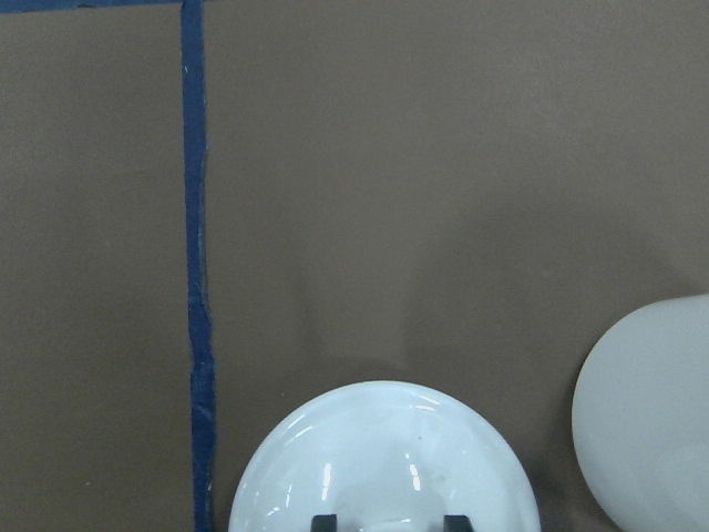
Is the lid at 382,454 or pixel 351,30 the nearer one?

lid at 382,454

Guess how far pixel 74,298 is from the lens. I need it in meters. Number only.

0.204

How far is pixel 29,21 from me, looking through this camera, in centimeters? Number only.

22.0

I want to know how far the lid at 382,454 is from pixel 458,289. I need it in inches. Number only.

2.8

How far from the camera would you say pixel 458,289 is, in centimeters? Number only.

20.9

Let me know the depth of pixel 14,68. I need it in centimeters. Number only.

21.7

